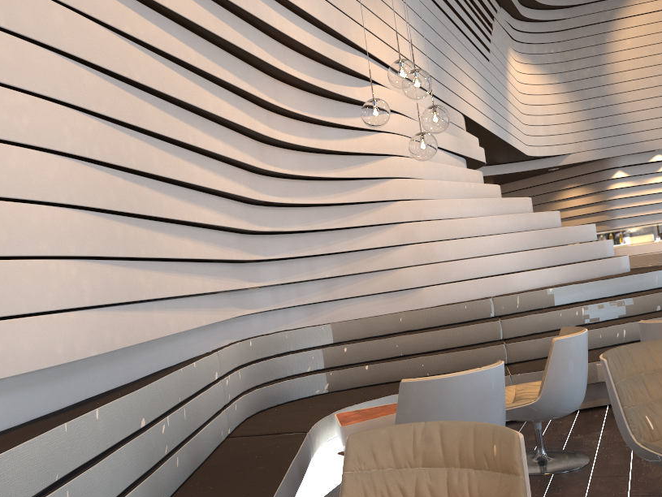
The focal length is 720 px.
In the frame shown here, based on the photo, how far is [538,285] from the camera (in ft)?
21.1

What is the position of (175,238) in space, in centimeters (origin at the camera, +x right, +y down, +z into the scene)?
(-75, -5, 345)

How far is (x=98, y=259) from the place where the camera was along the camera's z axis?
2.85m

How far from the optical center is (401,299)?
19.1 feet

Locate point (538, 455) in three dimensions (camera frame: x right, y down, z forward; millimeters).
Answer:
(1223, 1225, 4179)

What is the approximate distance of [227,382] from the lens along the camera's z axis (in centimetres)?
446

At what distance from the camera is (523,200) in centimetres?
728

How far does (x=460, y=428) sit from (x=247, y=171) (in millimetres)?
2677

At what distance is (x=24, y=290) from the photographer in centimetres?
220

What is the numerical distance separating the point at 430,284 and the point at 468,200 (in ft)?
3.41

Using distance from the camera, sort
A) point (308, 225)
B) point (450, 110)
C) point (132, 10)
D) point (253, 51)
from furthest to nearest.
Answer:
point (450, 110) > point (308, 225) > point (253, 51) > point (132, 10)

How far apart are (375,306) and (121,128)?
3.21 m

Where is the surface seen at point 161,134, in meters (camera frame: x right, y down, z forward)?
(-0.76, -0.51, 3.22)

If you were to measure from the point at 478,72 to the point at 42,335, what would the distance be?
810 cm

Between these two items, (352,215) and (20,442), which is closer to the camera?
(20,442)

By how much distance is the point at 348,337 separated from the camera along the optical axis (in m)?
5.65

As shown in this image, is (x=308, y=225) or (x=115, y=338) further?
(x=308, y=225)

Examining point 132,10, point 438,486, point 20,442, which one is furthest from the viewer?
point 132,10

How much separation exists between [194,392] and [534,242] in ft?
13.3

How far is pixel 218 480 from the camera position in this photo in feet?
10.8

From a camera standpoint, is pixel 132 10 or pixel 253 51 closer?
pixel 132 10

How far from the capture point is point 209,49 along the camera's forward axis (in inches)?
145

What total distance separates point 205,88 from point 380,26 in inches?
102
